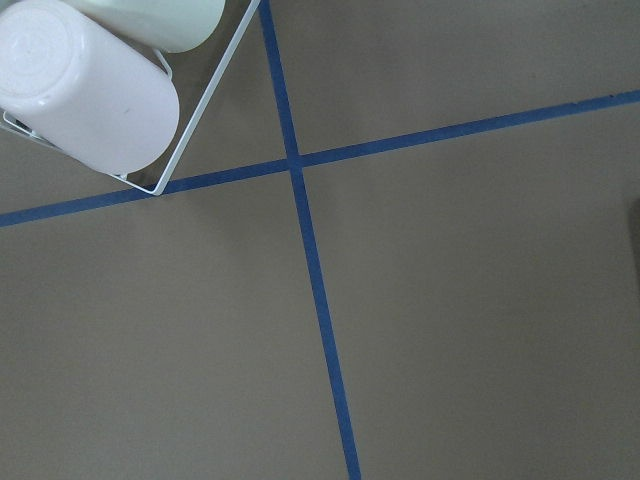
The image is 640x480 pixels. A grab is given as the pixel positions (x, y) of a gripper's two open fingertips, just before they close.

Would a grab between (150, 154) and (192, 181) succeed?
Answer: Yes

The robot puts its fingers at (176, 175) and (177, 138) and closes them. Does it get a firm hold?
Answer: No

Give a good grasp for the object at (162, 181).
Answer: [[157, 154], [195, 159]]

